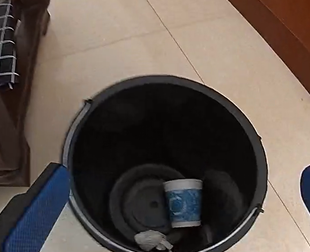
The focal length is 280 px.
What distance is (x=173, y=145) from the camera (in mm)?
488

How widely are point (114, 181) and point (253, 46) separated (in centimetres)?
56.2

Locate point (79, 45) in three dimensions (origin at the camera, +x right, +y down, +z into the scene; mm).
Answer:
(-210, -214, 713)

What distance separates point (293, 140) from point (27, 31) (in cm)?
70.5

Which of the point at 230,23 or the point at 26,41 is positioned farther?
the point at 230,23

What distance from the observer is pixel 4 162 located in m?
0.394

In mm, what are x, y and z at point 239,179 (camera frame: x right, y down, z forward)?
(116, 77, 368)

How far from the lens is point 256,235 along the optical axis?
503 millimetres

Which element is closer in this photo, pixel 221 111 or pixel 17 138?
pixel 221 111

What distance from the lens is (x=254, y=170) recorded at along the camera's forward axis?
0.323 meters

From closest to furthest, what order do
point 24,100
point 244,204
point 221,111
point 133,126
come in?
point 244,204 < point 221,111 < point 133,126 < point 24,100

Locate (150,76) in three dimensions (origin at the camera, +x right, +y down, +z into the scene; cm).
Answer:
(-0.7, -6.7, 36.9)

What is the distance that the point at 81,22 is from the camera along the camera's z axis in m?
0.758

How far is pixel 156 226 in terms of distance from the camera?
501 mm

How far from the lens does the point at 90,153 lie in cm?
38.3

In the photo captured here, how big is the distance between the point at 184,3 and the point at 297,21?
37.9 cm

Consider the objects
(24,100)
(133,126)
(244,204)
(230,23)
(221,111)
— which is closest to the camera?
(244,204)

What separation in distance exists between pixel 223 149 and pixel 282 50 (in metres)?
0.488

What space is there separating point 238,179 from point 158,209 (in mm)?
203

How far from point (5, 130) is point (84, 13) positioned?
517 millimetres

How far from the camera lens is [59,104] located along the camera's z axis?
617mm

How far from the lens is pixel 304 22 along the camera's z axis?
0.595 meters

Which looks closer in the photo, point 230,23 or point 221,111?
point 221,111
